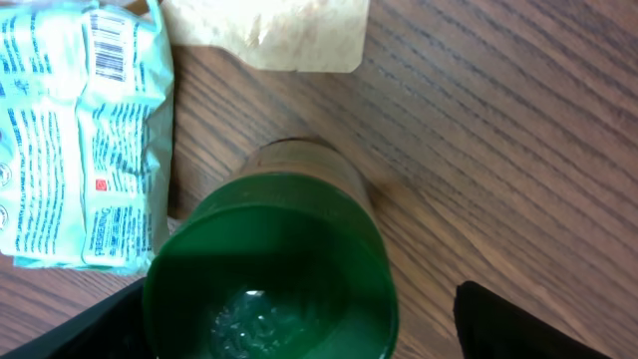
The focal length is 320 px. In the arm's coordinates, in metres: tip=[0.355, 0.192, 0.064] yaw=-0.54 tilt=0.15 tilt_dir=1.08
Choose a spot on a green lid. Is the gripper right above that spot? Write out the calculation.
Green lid: pixel (269, 269)
Spot straight below the gripper: (315, 296)
Offset right in the picture ~ -0.011 m
Offset up in the picture ~ 0.018 m
Picture right, in the arm's axes = (cos(yaw), sin(yaw)) = (cos(-0.54), sin(-0.54)) = (0.858, -0.514)
Picture up, in the arm's axes = (-sin(yaw), cos(yaw)) = (0.514, 0.858)
Move = offset right * picture right + offset up * picture up = -0.011 * (0.858, -0.514) + 0.018 * (0.514, 0.858) = (0.000, 0.021) m
Goal = tip + move = (0.355, 0.192) + (0.000, 0.021) = (0.355, 0.213) m
Length of the move = sqrt(0.000**2 + 0.021**2) = 0.021 m
Lined up (within 0.02 m)? 0.021 >= 0.02, so no
